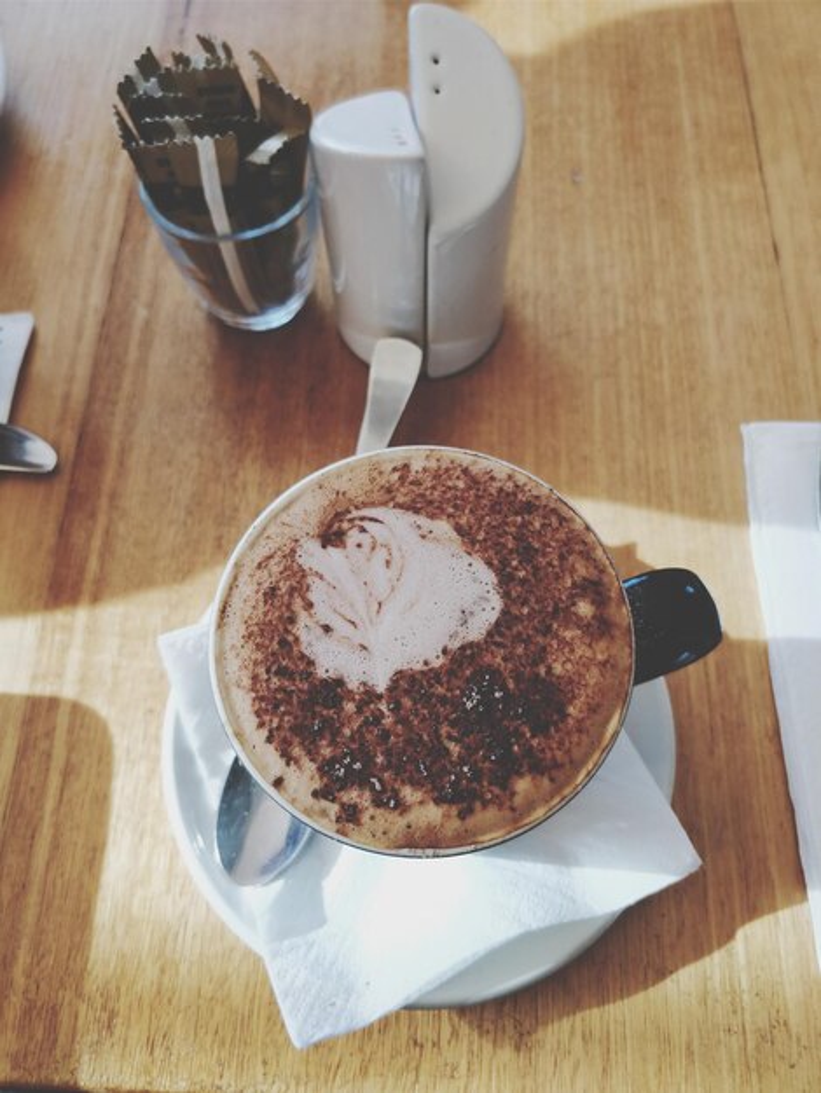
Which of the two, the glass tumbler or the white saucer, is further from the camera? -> the glass tumbler
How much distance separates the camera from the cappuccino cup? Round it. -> 35 centimeters
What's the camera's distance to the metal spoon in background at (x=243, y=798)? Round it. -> 39 centimeters
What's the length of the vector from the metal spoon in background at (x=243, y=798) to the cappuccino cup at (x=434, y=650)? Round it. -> 8 centimeters
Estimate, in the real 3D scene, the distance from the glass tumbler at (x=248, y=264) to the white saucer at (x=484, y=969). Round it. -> 24 centimeters
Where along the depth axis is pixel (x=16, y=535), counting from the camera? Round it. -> 44 centimeters
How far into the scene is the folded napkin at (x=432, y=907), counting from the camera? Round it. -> 36 centimeters
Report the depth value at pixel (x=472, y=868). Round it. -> 36 centimeters
